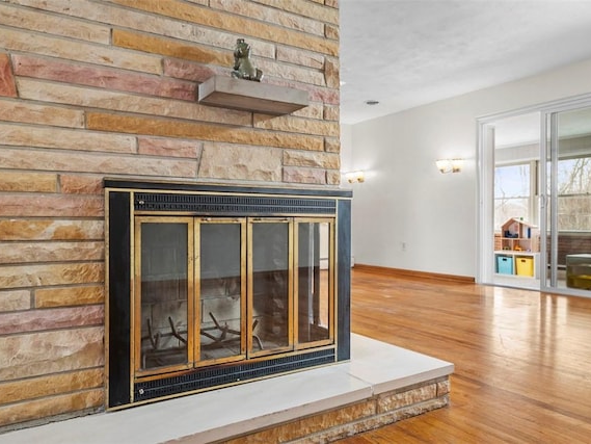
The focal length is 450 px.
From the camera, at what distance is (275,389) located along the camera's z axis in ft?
5.72

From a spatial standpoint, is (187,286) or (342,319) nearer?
(187,286)

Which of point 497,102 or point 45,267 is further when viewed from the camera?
point 497,102

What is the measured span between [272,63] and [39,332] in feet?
4.50

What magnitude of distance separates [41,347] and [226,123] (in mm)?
1056

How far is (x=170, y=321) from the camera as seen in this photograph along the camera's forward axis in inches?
66.7

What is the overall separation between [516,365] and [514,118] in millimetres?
4134

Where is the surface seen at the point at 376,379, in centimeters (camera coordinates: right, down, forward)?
(33, 64, 184)

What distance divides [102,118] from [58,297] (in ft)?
2.08

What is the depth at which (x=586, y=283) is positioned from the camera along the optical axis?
16.1ft

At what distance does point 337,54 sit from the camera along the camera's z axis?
7.04 ft

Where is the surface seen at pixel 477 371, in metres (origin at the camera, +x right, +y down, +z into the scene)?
(0.97, 0.79, 2.38)

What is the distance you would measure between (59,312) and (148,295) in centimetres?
28

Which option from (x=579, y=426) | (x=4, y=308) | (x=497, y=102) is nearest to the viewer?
(x=4, y=308)

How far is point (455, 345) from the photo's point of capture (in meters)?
2.88

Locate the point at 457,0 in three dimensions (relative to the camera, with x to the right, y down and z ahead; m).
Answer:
(1.25, -1.71, 3.47)

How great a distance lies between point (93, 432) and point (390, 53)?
167 inches

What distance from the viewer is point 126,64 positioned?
65.0 inches

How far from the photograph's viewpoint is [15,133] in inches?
58.0

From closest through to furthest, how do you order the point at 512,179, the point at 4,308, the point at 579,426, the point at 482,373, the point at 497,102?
1. the point at 4,308
2. the point at 579,426
3. the point at 482,373
4. the point at 497,102
5. the point at 512,179

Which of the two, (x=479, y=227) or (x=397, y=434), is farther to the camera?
(x=479, y=227)

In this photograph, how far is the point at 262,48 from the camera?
195cm

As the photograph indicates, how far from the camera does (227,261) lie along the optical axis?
1798 mm
